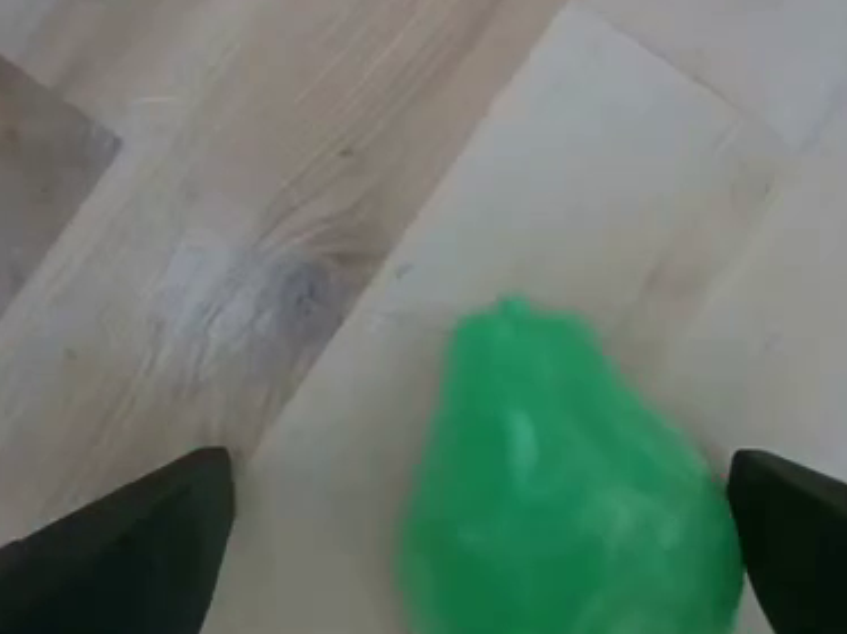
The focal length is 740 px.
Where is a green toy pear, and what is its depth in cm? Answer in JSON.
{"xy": [569, 528], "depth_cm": 9.4}
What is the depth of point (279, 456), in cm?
11.0
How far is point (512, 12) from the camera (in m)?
0.115
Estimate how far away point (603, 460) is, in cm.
9.7
